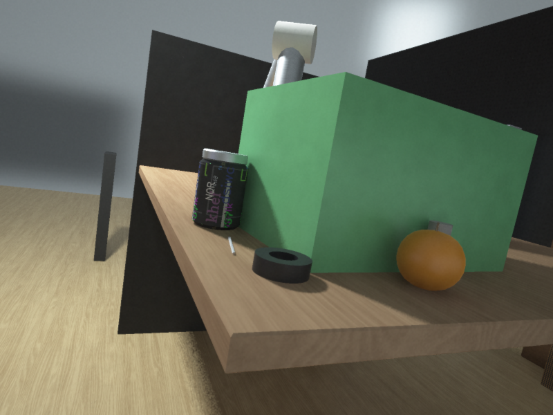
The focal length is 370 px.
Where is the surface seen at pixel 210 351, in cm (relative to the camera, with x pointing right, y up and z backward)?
(-27.4, -59.5, -152.4)

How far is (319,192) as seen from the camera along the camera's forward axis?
407 millimetres

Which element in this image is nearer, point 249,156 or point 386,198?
point 386,198

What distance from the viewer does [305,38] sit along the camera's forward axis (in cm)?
96.7

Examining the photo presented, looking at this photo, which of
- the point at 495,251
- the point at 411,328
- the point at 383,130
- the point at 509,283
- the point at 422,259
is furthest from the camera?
the point at 495,251

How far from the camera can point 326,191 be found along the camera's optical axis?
402 mm

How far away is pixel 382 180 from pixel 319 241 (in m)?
0.108

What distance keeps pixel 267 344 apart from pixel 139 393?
1.165m

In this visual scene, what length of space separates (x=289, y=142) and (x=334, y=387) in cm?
123.8

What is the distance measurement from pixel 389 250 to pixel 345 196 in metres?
0.106

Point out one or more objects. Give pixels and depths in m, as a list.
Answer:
- jar (220, 189): 0.534 m

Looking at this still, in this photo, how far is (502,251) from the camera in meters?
0.585

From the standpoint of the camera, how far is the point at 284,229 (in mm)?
467

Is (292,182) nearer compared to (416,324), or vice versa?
(416,324)

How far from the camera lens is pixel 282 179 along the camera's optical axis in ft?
1.582

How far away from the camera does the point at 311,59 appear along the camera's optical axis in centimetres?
101.8

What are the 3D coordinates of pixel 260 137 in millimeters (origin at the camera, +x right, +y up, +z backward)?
(-24, 105, -552)

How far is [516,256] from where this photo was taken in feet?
2.532
